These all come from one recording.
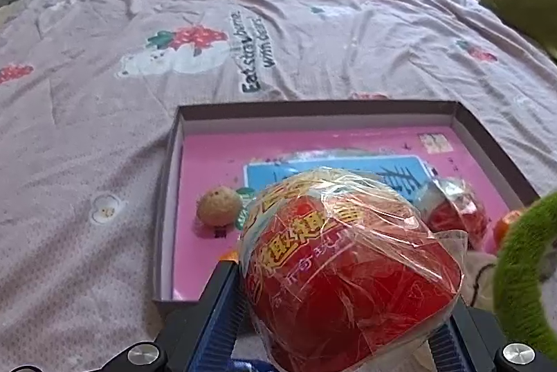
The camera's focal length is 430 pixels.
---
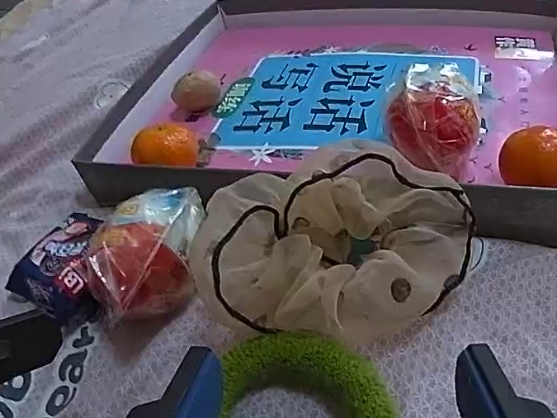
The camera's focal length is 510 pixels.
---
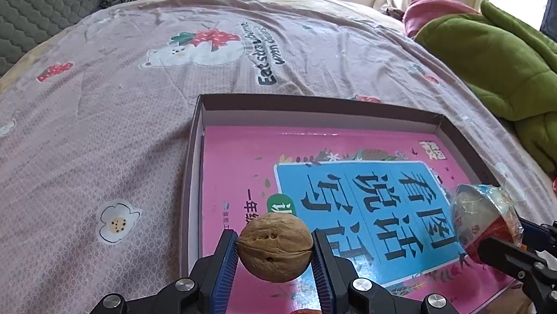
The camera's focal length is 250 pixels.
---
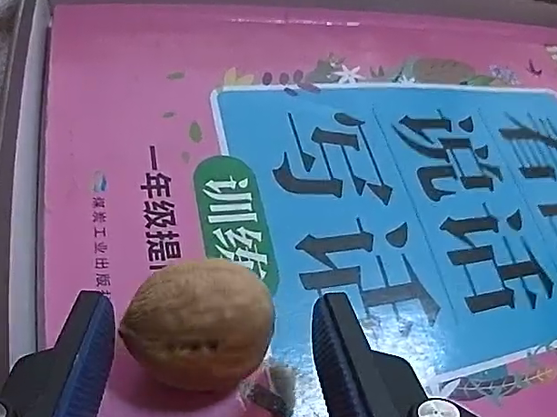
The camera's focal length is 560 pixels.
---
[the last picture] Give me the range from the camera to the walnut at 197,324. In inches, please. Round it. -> Maybe 5 inches.
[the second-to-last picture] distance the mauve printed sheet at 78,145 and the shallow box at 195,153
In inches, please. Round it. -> Looks like 5 inches.
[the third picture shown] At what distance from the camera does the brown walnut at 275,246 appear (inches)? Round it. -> Its depth is about 4 inches.
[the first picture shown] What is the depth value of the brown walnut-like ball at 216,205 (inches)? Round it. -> I'd say 12 inches.
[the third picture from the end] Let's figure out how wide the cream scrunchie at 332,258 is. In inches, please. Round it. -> About 3 inches.
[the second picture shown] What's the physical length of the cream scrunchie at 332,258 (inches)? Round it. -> About 4 inches, I think.
